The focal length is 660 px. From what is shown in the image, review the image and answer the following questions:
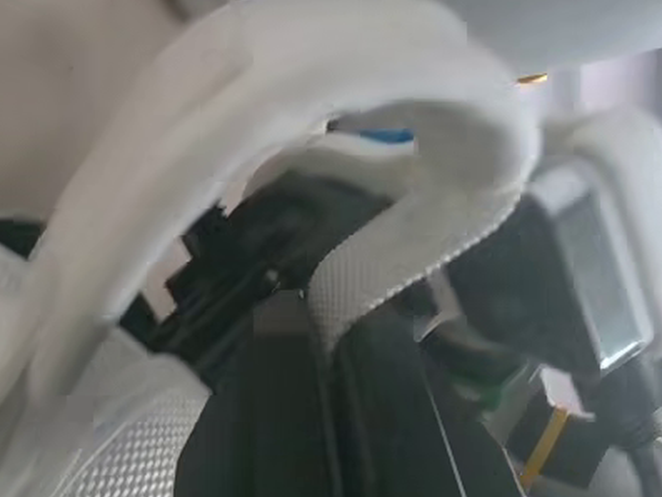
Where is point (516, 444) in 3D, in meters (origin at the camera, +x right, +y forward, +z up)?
(0.093, 0.341, -0.100)

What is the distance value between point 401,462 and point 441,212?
1.74 inches

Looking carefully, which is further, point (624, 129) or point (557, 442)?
point (557, 442)

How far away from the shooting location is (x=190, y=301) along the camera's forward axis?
0.502ft

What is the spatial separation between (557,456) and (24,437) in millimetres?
302

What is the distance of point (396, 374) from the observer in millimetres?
70

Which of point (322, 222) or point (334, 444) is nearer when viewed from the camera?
point (334, 444)

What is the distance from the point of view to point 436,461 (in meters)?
0.062

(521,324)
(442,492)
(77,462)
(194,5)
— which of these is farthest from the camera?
(194,5)

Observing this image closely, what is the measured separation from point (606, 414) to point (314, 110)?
0.113 metres

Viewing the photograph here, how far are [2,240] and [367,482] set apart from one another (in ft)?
0.287

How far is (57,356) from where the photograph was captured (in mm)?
85

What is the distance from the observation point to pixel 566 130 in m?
0.112

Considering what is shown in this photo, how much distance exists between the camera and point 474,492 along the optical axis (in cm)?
6.1

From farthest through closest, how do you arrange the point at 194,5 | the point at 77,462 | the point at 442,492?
the point at 194,5 > the point at 77,462 > the point at 442,492

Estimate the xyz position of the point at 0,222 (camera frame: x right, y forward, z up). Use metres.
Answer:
(-0.064, 0.122, 0.005)

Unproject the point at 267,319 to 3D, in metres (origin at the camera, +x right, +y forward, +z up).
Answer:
(-0.007, 0.077, -0.008)

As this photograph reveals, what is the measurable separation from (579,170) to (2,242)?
100mm

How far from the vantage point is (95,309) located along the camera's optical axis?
80mm

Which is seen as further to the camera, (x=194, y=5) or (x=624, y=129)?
(x=194, y=5)

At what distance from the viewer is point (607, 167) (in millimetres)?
112

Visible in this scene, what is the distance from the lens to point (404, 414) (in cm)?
6.6
